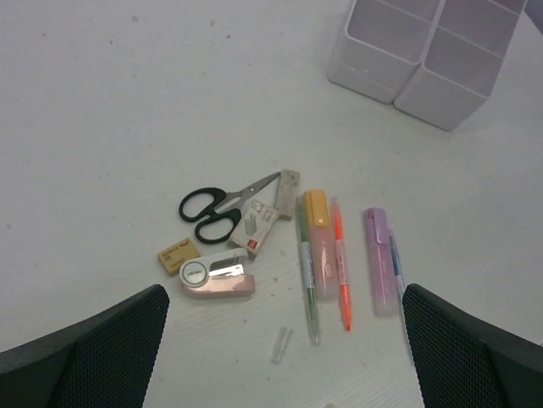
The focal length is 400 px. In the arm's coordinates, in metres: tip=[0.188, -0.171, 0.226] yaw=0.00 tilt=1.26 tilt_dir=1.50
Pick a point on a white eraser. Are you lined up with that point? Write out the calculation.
White eraser: at (290, 178)
Where the gripper would land if it went straight down: (230, 373)
Offset right in the image ≈ 0.047 m
Offset up in the image ≈ 0.199 m
Image right, in the arm's axes = (cos(yaw), sin(yaw)) = (cos(0.00), sin(0.00)) = (1.000, 0.000)
Image up, in the arm's axes = (-sin(yaw), cos(yaw)) = (0.000, 1.000)
Move = offset right × image right + offset up × image up = 0.047 × (1.000, 0.000) + 0.199 × (0.000, 1.000) = (0.047, 0.199) m
New position = tip + move = (0.188, -0.171) + (0.047, 0.199) = (0.235, 0.028) m
Distance to move = √(0.047² + 0.199²) = 0.204 m
Lined up (within 0.02 m)? 0.204 ≥ 0.02, so no
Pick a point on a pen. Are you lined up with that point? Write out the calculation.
Pen: at (341, 261)
Where the gripper would land if it went straight down: (230, 373)
Offset right in the image ≈ 0.104 m
Offset up in the image ≈ 0.113 m
Image right, in the arm's axes = (cos(yaw), sin(yaw)) = (cos(0.00), sin(0.00)) = (1.000, 0.000)
Image up, in the arm's axes = (-sin(yaw), cos(yaw)) = (0.000, 1.000)
Move = offset right × image right + offset up × image up = 0.104 × (1.000, 0.000) + 0.113 × (0.000, 1.000) = (0.104, 0.113) m
New position = tip + move = (0.188, -0.171) + (0.104, 0.113) = (0.292, -0.058) m
Distance to move = √(0.104² + 0.113²) = 0.154 m
Lined up (within 0.02 m)? 0.154 ≥ 0.02, so no
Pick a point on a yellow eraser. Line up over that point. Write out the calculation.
Yellow eraser: at (172, 258)
Where the gripper would land if it went straight down: (230, 373)
Offset right in the image ≈ -0.060 m
Offset up in the image ≈ 0.097 m
Image right, in the arm's axes = (cos(yaw), sin(yaw)) = (cos(0.00), sin(0.00)) = (1.000, 0.000)
Image up, in the arm's axes = (-sin(yaw), cos(yaw)) = (0.000, 1.000)
Move = offset right × image right + offset up × image up = -0.060 × (1.000, 0.000) + 0.097 × (0.000, 1.000) = (-0.060, 0.097) m
New position = tip + move = (0.188, -0.171) + (-0.060, 0.097) = (0.128, -0.074) m
Distance to move = √((-0.060)² + 0.097²) = 0.114 m
Already lined up (within 0.02 m)? 0.114 ≥ 0.02, so no
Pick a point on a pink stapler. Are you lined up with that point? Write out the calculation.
Pink stapler: at (209, 276)
Where the gripper would land if it went straight down: (230, 373)
Offset right in the image ≈ -0.027 m
Offset up in the image ≈ 0.079 m
Image right, in the arm's axes = (cos(yaw), sin(yaw)) = (cos(0.00), sin(0.00)) = (1.000, 0.000)
Image up, in the arm's axes = (-sin(yaw), cos(yaw)) = (0.000, 1.000)
Move = offset right × image right + offset up × image up = -0.027 × (1.000, 0.000) + 0.079 × (0.000, 1.000) = (-0.027, 0.079) m
New position = tip + move = (0.188, -0.171) + (-0.027, 0.079) = (0.161, -0.092) m
Distance to move = √((-0.027)² + 0.079²) = 0.083 m
Lined up (within 0.02 m)? 0.083 ≥ 0.02, so no
